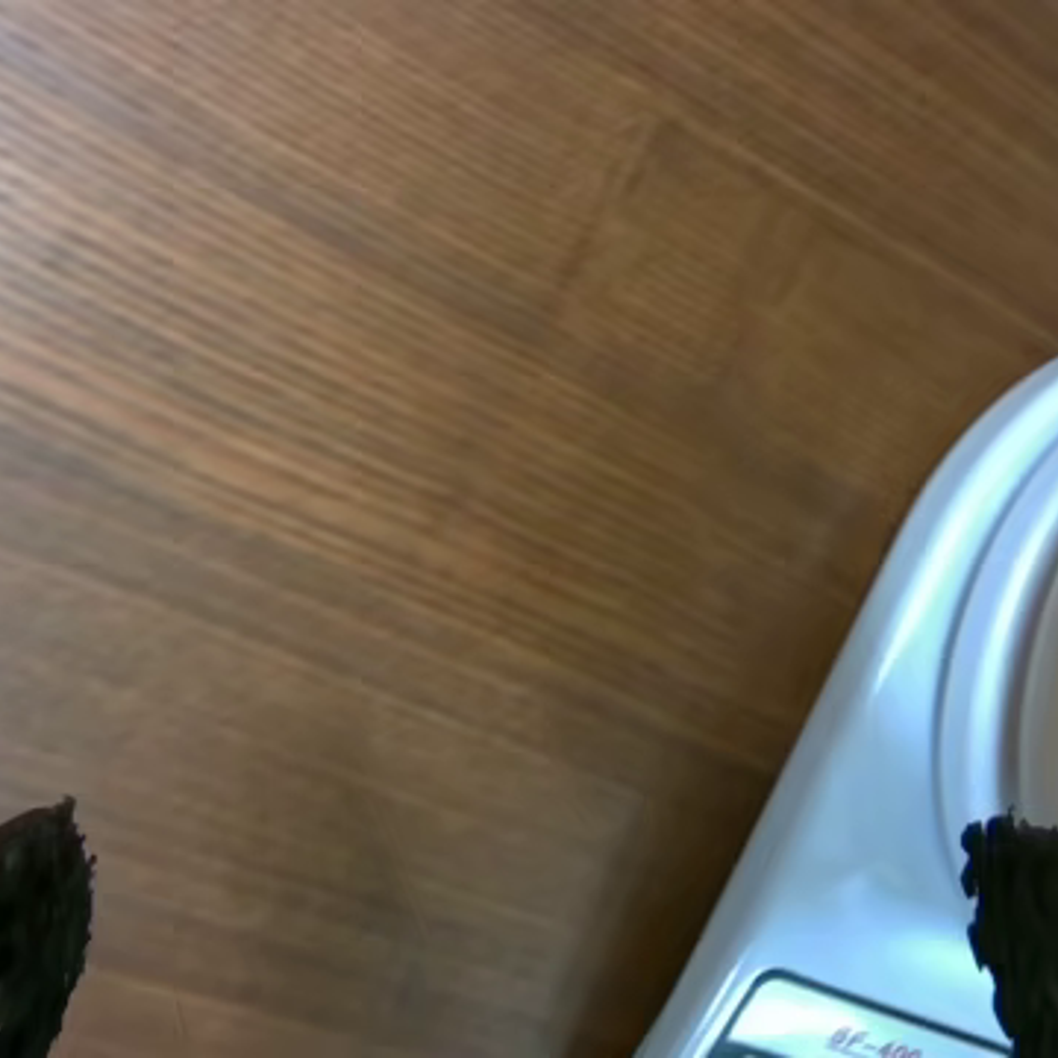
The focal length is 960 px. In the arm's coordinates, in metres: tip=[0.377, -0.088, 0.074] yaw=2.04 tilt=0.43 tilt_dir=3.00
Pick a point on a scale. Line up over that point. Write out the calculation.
Scale: at (833, 971)
Where the gripper would land: (428, 666)
Offset right in the picture: about 0.075 m
Offset up in the picture: about -0.058 m
Picture right, in the arm's axes = (cos(yaw), sin(yaw)) = (cos(2.04), sin(2.04)) = (-0.452, 0.892)
Picture up, in the arm's axes = (-sin(yaw), cos(yaw)) = (-0.892, -0.452)
Move = offset right * picture right + offset up * picture up = 0.075 * (-0.452, 0.892) + (-0.058) * (-0.892, -0.452) = (0.018, 0.093) m
Goal = tip + move = (0.377, -0.088) + (0.018, 0.093) = (0.395, 0.005) m
Length of the move = sqrt(0.018^2 + 0.093^2) = 0.095 m
Lined up before moving (within 0.02 m)? 0.095 >= 0.02, so no
